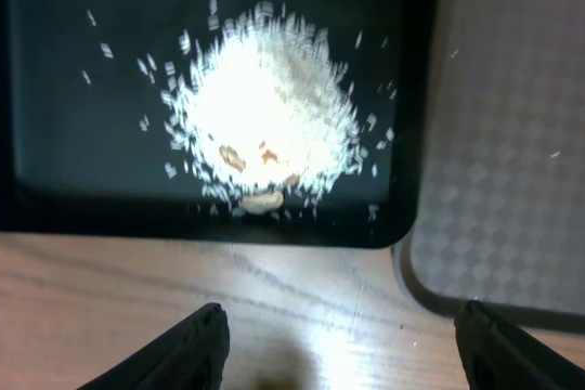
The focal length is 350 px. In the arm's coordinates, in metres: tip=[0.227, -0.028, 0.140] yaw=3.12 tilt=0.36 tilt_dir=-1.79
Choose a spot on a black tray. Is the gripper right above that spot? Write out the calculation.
Black tray: pixel (80, 183)
Where the gripper would land: (322, 226)
Offset right in the picture ≈ -0.161 m
Offset up in the picture ≈ 0.027 m
Picture right, in the arm's axes = (cos(yaw), sin(yaw)) = (cos(3.12), sin(3.12)) = (-1.000, 0.022)
Picture up, in the arm's axes = (-sin(yaw), cos(yaw)) = (-0.022, -1.000)
Move = offset right * picture right + offset up * picture up = -0.161 * (-1.000, 0.022) + 0.027 * (-0.022, -1.000) = (0.160, -0.031) m
New position = tip + move = (0.227, -0.028) + (0.160, -0.031) = (0.387, -0.059) m
Distance to move = sqrt(0.160^2 + (-0.031)^2) = 0.163 m
Lined up (within 0.02 m)? 0.163 >= 0.02, so no
